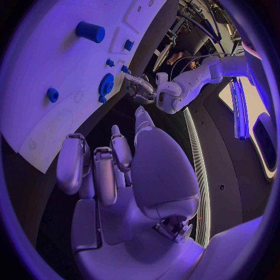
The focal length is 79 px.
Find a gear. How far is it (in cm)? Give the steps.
Location: (106, 85)
Edge pixels: (101, 96), (111, 75)
Size in the image = sqrt((111 - 101)**2 + (96 - 75)**2) = 23 px
Physical size ~ 5.8 cm
Depth = focal length * physical size / size in the image = 79 * 5.8 / 23 = 19.9 cm
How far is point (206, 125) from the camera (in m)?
1.524
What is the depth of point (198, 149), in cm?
142.8
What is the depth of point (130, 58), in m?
0.245
